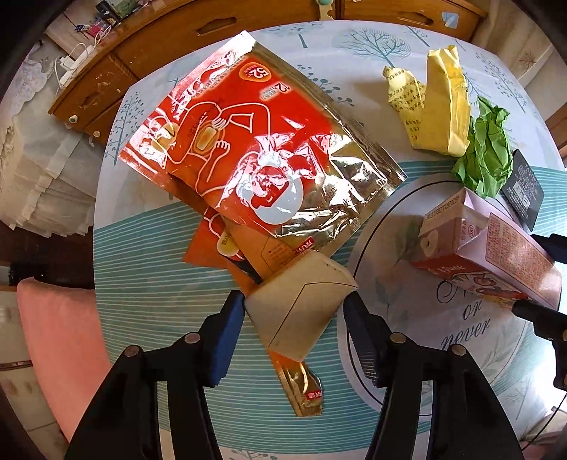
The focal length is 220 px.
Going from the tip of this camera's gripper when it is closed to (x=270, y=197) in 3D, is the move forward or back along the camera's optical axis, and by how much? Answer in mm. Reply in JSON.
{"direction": "back", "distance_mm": 23}

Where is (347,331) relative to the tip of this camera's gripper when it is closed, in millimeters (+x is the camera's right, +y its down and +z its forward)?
(36, 23, 0)

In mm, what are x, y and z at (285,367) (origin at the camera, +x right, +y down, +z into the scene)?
(-4, 86, 132)

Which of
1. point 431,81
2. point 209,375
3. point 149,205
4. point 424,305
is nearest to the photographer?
point 209,375

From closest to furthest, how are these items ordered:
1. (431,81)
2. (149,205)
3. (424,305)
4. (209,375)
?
(209,375) → (431,81) → (424,305) → (149,205)

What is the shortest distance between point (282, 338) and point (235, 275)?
1.67 inches

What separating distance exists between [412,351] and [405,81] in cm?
19.4

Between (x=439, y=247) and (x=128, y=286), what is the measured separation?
0.240 m

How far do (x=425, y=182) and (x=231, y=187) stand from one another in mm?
133

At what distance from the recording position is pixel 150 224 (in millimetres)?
161

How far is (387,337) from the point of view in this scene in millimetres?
76

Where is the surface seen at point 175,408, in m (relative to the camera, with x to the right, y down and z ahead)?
(-0.033, 0.048, 0.042)

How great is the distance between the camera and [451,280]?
11.6cm

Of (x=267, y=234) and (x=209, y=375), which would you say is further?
(x=267, y=234)

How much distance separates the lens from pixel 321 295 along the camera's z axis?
109 mm

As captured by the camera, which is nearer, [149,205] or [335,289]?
[335,289]

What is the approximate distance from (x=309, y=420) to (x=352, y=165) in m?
0.184

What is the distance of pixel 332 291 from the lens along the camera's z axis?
0.110m

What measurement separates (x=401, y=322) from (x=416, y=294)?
0.021 metres

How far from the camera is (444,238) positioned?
90 millimetres

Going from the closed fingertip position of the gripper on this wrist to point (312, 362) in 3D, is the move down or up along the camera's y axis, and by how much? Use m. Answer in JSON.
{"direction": "down", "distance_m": 0.046}

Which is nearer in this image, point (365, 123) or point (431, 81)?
point (431, 81)

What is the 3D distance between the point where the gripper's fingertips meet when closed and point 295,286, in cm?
2.5

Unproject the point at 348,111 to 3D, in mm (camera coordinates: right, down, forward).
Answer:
(46, -106, 149)

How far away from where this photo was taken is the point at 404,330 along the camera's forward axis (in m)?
0.125

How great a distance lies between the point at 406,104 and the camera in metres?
0.134

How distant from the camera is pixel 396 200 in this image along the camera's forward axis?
13.6cm
